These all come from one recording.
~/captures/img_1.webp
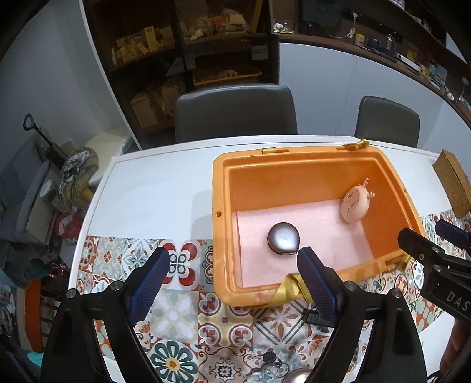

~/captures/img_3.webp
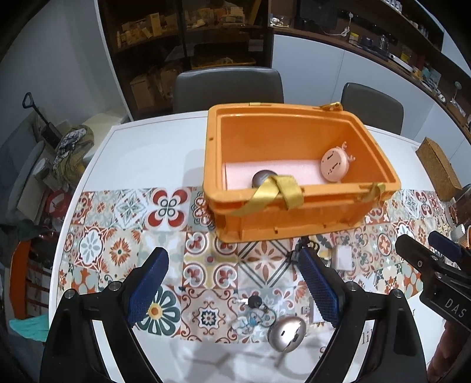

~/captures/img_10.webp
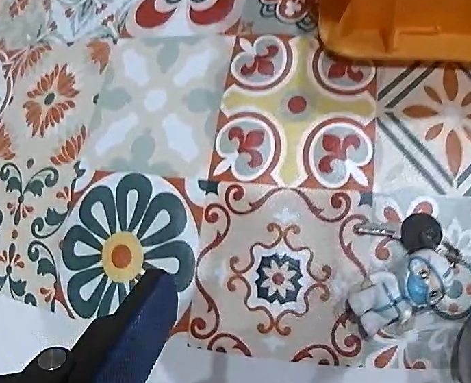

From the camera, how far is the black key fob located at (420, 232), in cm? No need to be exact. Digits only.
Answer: 20
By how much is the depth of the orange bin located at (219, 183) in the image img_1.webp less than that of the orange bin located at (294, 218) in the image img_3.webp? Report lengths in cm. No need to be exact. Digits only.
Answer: 4
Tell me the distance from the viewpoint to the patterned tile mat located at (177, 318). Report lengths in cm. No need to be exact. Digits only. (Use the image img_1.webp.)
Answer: 26
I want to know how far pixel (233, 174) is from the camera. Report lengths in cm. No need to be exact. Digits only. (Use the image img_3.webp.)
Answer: 37
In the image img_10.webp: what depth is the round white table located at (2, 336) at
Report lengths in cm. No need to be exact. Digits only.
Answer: 25
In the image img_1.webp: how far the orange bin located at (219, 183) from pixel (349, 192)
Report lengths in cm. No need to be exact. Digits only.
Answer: 25
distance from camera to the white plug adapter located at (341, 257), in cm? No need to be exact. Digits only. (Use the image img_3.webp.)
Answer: 26
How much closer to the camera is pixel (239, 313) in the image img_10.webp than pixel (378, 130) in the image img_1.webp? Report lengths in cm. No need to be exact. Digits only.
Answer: 22
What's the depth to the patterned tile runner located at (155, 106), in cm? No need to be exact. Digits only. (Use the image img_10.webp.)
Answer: 27
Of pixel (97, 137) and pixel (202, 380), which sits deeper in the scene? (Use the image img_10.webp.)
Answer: pixel (97, 137)
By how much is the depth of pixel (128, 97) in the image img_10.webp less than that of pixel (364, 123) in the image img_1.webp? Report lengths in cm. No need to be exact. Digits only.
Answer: 16
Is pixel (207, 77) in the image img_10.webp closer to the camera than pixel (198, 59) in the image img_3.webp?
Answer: Yes.
